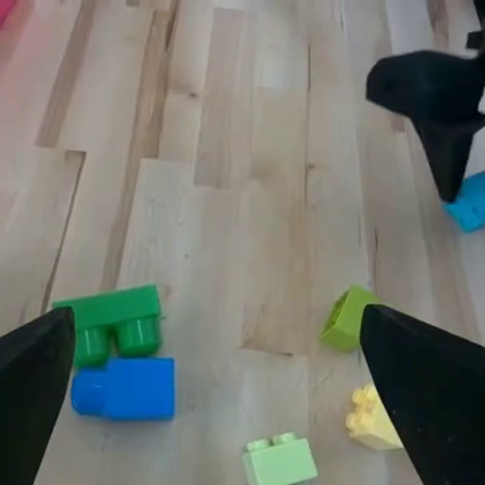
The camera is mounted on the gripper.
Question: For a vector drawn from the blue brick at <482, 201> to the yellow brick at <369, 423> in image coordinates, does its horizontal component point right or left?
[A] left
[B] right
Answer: A

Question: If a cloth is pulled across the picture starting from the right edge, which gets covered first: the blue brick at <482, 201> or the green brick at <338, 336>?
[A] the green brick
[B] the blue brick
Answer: B

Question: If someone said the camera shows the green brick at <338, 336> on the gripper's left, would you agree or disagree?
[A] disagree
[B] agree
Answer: A

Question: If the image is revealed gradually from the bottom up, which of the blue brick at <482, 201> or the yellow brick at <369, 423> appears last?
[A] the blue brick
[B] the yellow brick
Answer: A

